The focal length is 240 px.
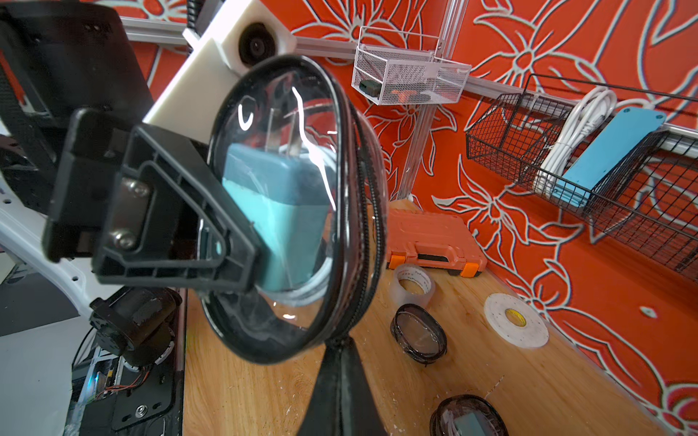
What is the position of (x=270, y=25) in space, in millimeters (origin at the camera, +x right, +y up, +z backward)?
(-35, 87, -122)

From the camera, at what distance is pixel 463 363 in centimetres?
46.2

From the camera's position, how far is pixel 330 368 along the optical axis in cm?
7.7

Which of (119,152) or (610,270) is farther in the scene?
(610,270)

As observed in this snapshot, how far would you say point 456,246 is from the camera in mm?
642

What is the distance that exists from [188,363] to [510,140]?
2.546 ft

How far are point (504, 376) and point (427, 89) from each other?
576mm

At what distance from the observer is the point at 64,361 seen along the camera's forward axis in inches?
15.32

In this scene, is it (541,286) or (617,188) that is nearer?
(617,188)

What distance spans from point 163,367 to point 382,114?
0.753 metres

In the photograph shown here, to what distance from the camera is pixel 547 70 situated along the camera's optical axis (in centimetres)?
50.9

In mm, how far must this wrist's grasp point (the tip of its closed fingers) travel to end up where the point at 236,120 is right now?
103

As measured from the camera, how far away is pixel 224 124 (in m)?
0.115

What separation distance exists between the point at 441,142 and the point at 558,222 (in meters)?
0.374

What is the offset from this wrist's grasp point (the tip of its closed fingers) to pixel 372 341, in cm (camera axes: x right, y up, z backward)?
(5.9, -18.3, -38.0)

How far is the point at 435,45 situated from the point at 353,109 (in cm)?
78.0

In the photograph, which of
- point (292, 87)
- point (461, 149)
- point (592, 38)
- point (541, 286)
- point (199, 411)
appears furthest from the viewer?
point (461, 149)

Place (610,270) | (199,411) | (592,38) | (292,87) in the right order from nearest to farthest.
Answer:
1. (292,87)
2. (199,411)
3. (592,38)
4. (610,270)

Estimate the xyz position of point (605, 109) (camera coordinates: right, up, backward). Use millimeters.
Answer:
(420, 152, -387)

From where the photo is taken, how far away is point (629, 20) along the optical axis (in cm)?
40.1

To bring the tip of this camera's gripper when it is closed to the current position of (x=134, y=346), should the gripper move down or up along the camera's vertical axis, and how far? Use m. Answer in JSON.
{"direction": "down", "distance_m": 0.115}

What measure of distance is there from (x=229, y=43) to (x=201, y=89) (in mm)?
28

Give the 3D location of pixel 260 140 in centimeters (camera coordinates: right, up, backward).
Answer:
(-3.4, 2.8, -10.3)

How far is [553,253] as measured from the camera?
1.820 feet

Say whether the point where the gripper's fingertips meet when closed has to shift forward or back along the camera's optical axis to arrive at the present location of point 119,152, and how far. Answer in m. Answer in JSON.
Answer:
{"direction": "forward", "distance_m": 0.020}

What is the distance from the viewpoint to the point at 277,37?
0.127 meters

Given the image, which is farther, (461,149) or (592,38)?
(461,149)
